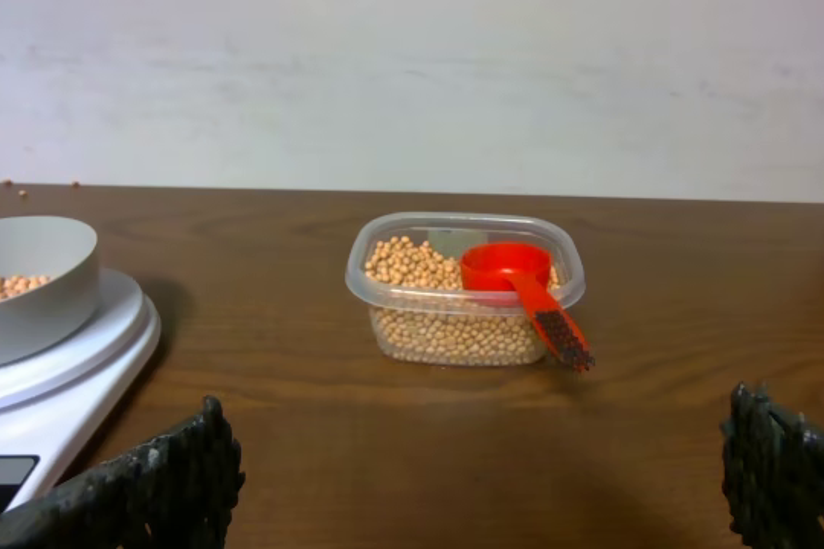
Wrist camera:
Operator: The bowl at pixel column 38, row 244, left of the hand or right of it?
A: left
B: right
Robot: A
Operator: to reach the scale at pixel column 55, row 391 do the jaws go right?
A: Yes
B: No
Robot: B
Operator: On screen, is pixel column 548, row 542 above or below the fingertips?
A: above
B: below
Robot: B
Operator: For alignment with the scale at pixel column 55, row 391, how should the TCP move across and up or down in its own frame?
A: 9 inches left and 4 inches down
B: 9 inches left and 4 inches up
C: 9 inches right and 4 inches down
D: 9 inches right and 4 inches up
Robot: A
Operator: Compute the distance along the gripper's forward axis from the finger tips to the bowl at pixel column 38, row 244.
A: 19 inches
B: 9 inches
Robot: B
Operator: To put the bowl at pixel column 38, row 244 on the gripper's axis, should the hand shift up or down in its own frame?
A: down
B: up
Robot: A
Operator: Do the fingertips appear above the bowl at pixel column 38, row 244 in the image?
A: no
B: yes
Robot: A
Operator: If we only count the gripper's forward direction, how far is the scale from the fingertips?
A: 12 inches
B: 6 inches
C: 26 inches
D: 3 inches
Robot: B
